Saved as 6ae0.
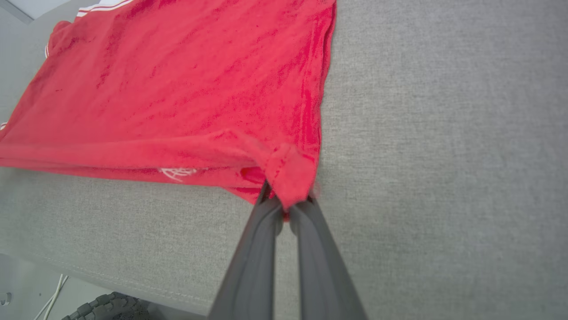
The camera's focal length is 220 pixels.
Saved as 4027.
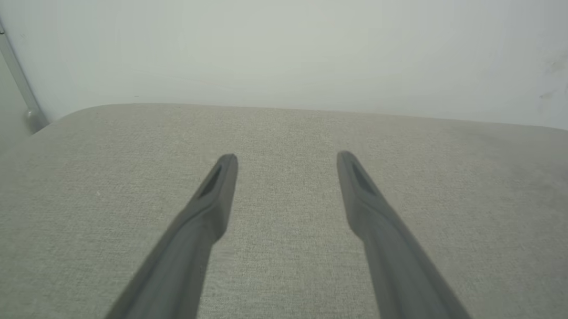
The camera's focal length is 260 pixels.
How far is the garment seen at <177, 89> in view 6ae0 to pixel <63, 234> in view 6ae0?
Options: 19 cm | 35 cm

19 cm

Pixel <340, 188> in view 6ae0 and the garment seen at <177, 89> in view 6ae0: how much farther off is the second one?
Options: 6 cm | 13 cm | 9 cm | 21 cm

6 cm

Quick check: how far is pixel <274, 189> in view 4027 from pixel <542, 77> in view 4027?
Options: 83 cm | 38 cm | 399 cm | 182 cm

83 cm

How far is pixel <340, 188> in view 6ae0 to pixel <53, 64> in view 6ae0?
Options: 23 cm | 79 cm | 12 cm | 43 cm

43 cm

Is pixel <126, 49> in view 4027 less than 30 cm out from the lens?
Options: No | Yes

No

